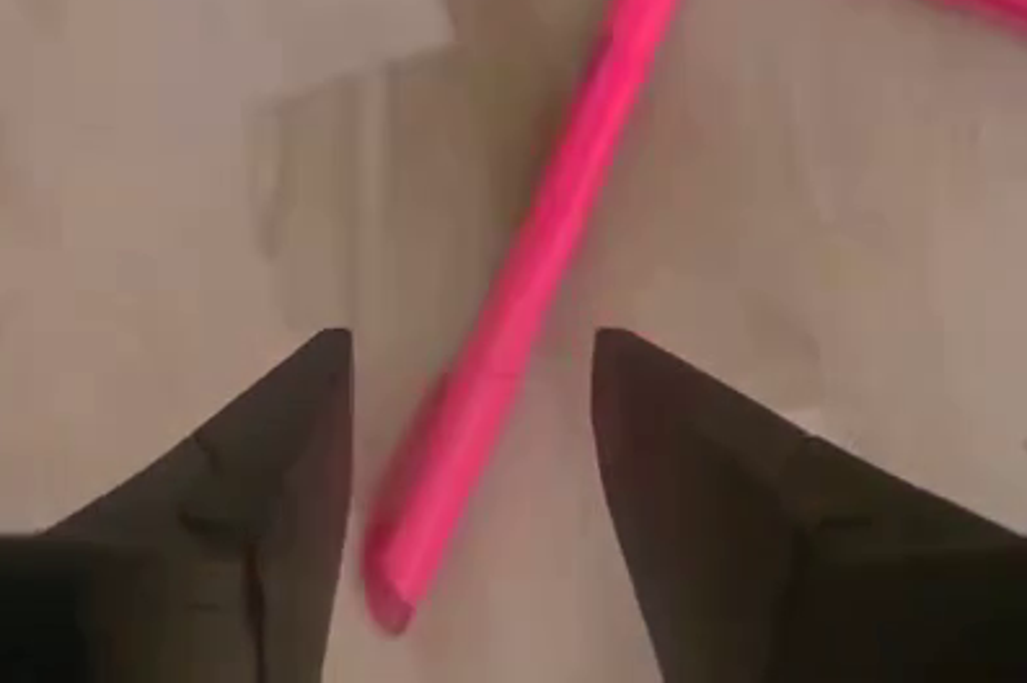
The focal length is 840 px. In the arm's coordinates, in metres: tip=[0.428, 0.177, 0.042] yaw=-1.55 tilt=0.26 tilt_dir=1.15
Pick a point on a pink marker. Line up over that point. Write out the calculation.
Pink marker: at (526, 280)
Going straight down, the gripper lands at: (512, 273)
Gap right in the image ~ 0.003 m
Gap up in the image ~ -0.001 m
Image right, in the arm's axes = (cos(yaw), sin(yaw)) = (cos(-1.55), sin(-1.55)) = (0.021, -1.000)
Image up, in the arm's axes = (-sin(yaw), cos(yaw)) = (1.000, 0.021)
Move = gap right * image right + gap up * image up = 0.003 * (0.021, -1.000) + (-0.001) * (1.000, 0.021) = (-0.001, -0.003) m
Target = tip + move = (0.428, 0.177) + (-0.001, -0.003) = (0.427, 0.174) m
Length of the move = sqrt((-0.001)**2 + (-0.003)**2) = 0.003 m
Lined up before the move (within 0.02 m)? 0.003 < 0.02, so yes
